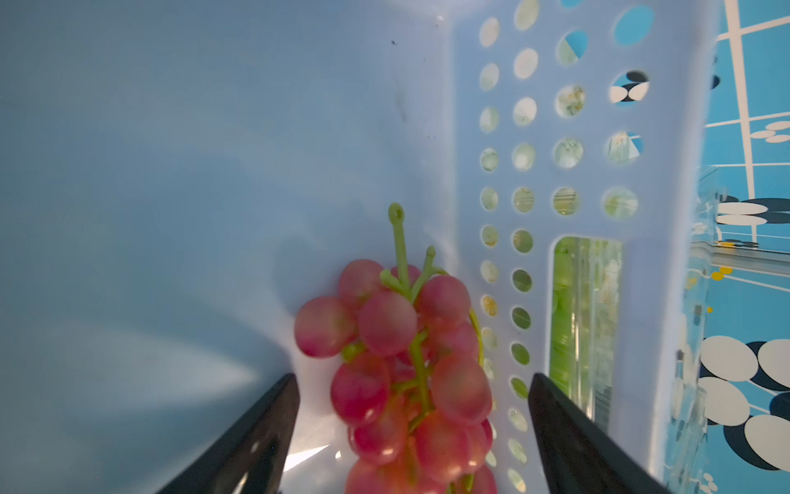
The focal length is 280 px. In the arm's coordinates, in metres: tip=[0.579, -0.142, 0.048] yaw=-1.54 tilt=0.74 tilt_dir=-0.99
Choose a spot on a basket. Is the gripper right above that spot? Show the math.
Basket: pixel (218, 138)
Where the gripper would land: (408, 388)
Offset right in the image ≈ -0.049 m
Offset up in the image ≈ 0.078 m
Image right, in the arm's axes = (cos(yaw), sin(yaw)) = (cos(-1.54), sin(-1.54)) = (0.031, -1.000)
Image up, in the arm's axes = (-sin(yaw), cos(yaw)) = (1.000, 0.031)
Move = offset right × image right + offset up × image up = -0.049 × (0.031, -1.000) + 0.078 × (1.000, 0.031) = (0.076, 0.051) m
New position = tip + move = (0.579, -0.142) + (0.076, 0.051) = (0.655, -0.091) m
Length of the move = √(0.076² + 0.051²) = 0.092 m
Lined up (within 0.02 m)? 0.092 ≥ 0.02, so no
